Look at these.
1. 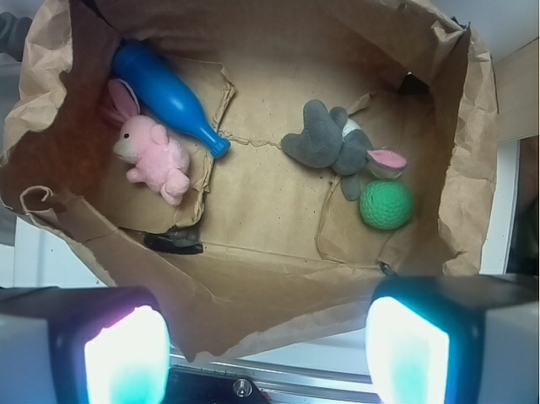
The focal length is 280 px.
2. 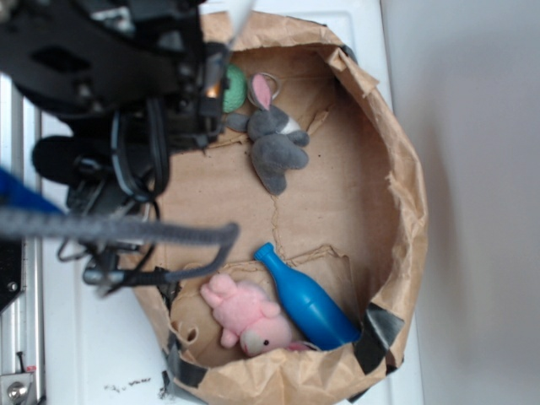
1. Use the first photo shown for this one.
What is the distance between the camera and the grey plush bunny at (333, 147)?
19.6cm.
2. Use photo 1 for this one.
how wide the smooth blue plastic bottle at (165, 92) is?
3.5cm.
